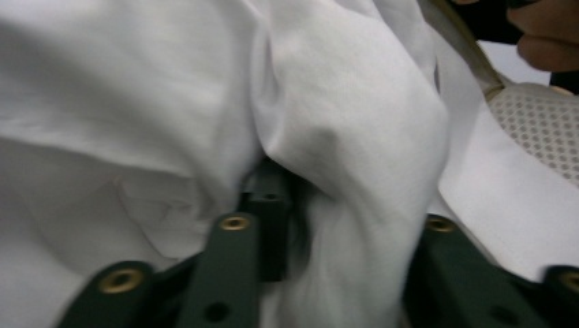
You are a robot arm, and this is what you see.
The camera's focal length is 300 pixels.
Please report the distance between the lens and point column 226, row 41. Report lengths in mm. Number only.
99
Please compute the straight-line distance between point column 373, row 187 and point column 242, row 51. Report lengths in mm. Number only.
65
Less than 40 mm between the lens and point column 377, row 212?
no
Tell me how far it is between point column 73, row 257 and point column 377, row 212. Report lengths in mm. Number only.
121
Estimate the real-world distance between point column 149, row 190 and point column 126, row 127. Report lengths in mm. Number only.
30
Report the depth value at point column 126, row 127. Report lengths in mm. Number only.
99
